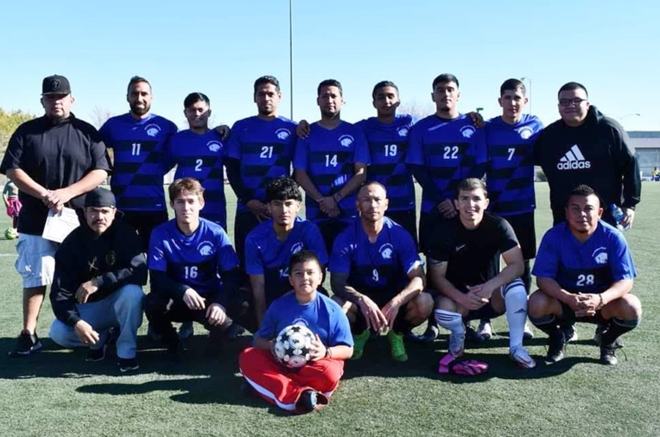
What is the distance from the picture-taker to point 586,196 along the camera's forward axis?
4.45 metres

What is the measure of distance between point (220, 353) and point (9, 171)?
86.2 inches

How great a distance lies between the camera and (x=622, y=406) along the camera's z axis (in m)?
3.60

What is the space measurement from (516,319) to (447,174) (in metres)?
1.46

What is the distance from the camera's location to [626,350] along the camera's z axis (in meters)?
4.72

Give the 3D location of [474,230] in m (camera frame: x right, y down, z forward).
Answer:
(1.11, 0.09, 4.79)

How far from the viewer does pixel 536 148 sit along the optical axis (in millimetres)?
5434

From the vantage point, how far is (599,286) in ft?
15.1

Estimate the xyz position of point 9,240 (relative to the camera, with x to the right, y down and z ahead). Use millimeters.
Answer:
(-6406, 441, 12448)

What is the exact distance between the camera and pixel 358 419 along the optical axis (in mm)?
3454

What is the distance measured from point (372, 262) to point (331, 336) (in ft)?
3.05

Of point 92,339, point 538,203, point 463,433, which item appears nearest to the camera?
point 463,433

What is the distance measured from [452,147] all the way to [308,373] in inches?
99.2

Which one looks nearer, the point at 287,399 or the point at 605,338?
the point at 287,399

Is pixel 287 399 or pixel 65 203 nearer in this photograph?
pixel 287 399

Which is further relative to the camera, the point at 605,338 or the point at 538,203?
the point at 538,203

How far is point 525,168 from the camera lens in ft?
18.0

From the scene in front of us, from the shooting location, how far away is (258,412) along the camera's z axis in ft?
11.7

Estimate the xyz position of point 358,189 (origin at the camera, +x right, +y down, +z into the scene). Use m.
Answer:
(0.24, -0.25, 5.38)

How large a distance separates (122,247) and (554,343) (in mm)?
3298

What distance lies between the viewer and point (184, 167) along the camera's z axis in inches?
218

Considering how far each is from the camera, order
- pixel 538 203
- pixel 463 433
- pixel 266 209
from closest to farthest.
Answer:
pixel 463 433 → pixel 266 209 → pixel 538 203

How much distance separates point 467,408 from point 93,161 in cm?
353
